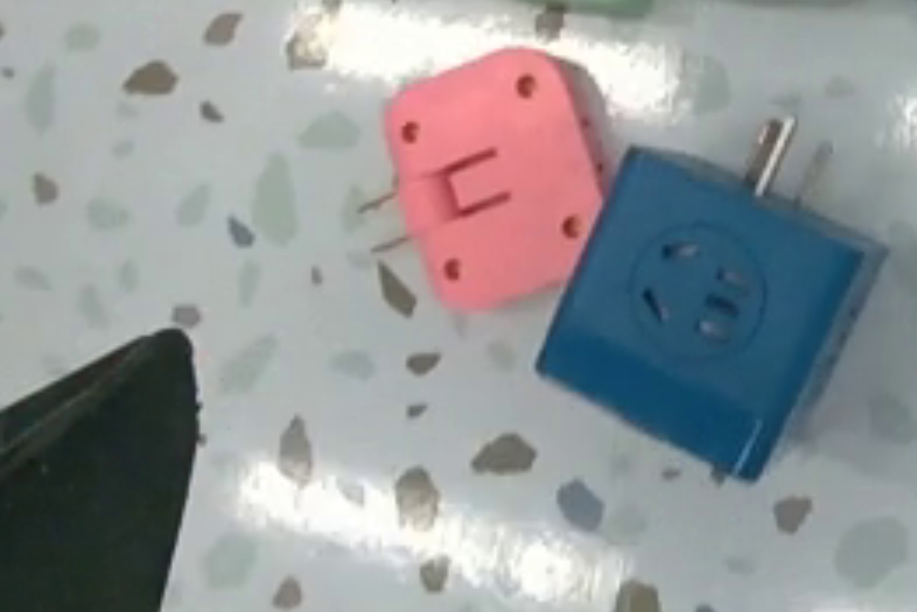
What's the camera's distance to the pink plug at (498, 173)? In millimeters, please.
370 millimeters
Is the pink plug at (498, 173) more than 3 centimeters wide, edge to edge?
yep
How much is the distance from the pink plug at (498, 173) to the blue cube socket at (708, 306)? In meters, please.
0.087 meters
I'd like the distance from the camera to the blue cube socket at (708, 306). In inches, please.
12.1 inches
